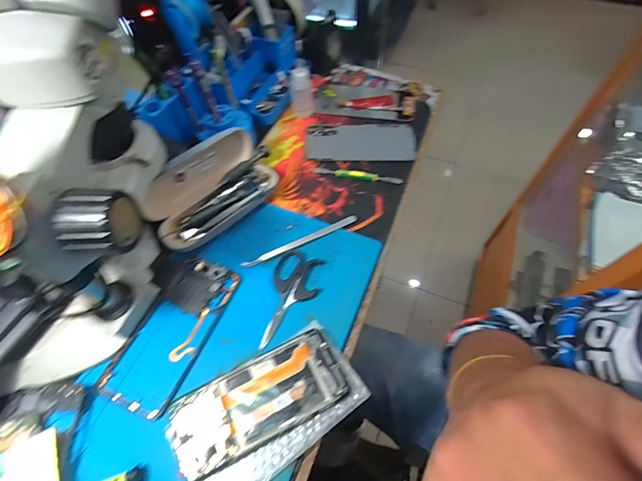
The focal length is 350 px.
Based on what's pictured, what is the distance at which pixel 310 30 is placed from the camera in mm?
570

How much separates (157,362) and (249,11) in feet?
1.684

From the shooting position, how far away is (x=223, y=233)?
431mm

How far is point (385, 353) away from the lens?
1.674 ft

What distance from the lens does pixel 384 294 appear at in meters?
1.129

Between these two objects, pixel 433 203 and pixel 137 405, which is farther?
pixel 433 203

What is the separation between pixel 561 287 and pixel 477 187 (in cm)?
79.9

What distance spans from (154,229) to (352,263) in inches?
9.73

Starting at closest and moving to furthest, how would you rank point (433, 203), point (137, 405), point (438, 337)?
point (137, 405), point (438, 337), point (433, 203)

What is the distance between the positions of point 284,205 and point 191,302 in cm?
16.7

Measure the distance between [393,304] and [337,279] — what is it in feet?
2.522

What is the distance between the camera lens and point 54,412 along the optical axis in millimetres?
324

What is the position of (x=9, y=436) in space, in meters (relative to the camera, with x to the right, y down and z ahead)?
(-0.277, 0.175, 0.307)

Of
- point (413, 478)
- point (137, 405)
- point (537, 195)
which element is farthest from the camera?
point (537, 195)

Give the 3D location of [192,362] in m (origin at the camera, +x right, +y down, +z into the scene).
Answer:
(-0.131, 0.124, 0.352)

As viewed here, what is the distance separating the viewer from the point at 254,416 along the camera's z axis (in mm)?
319

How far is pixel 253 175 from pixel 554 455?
0.425m

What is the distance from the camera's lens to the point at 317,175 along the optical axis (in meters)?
0.481

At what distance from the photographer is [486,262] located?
3.513 feet

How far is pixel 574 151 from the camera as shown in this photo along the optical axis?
0.783 meters

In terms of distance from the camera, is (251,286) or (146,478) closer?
(146,478)

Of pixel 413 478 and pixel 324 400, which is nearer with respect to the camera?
pixel 324 400

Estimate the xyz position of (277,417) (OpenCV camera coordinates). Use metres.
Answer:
(-0.040, 0.163, 0.318)
